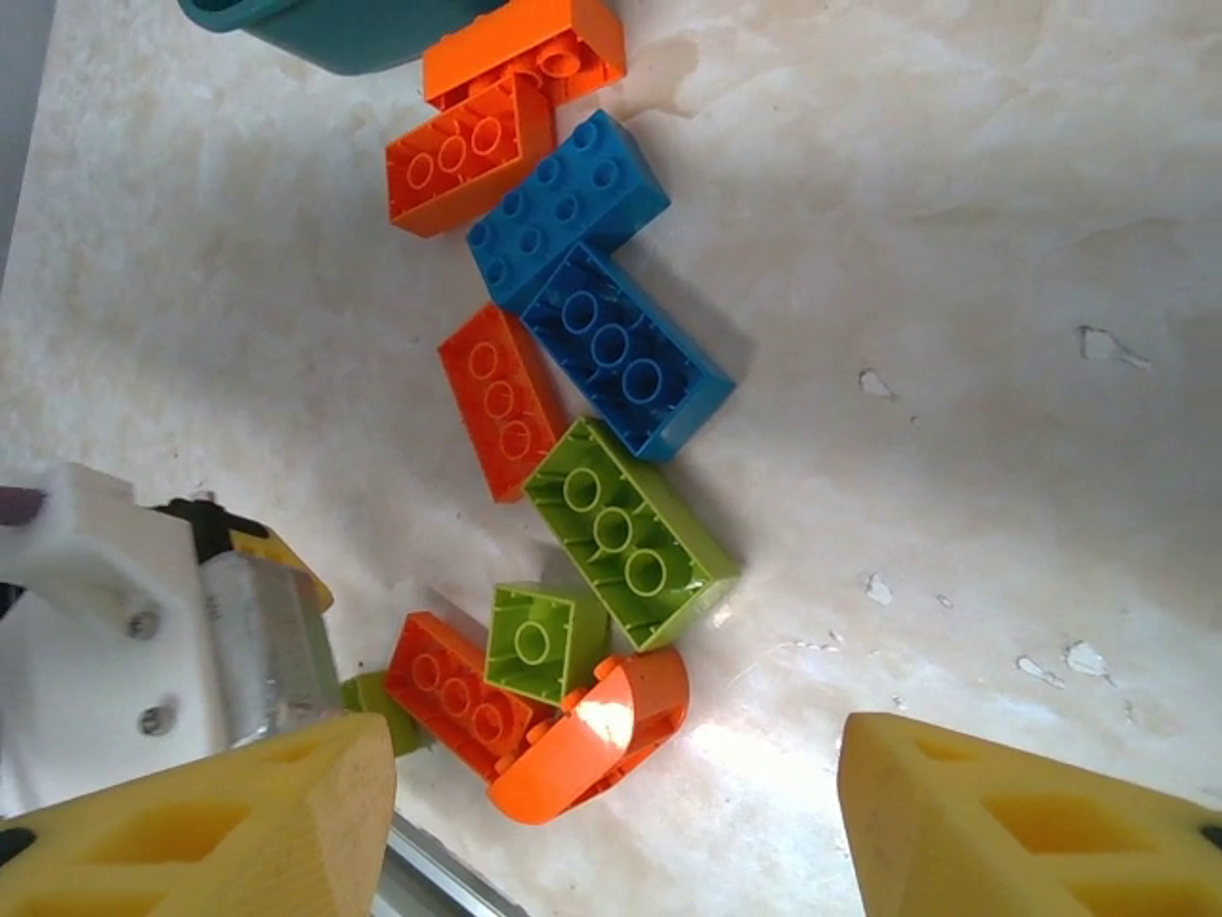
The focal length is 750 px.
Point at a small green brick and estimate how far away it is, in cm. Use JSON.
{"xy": [634, 539], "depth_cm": 21.3}
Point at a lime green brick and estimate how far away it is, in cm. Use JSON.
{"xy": [548, 631], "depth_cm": 22.6}
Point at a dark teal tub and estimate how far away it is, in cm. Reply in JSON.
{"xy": [346, 37], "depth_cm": 28.0}
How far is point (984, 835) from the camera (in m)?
0.06
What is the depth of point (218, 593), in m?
0.15
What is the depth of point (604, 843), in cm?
23.5
